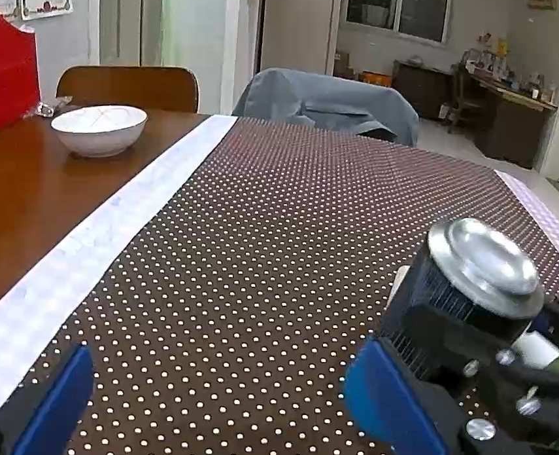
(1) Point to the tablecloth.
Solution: (x=224, y=261)
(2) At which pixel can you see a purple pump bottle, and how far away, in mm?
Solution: I can't find the purple pump bottle in this picture.
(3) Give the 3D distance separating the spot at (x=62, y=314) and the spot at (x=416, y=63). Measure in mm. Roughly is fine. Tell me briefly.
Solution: About 5138 mm, straight-line.
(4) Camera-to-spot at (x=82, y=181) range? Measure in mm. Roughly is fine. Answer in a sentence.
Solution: Its depth is about 530 mm.
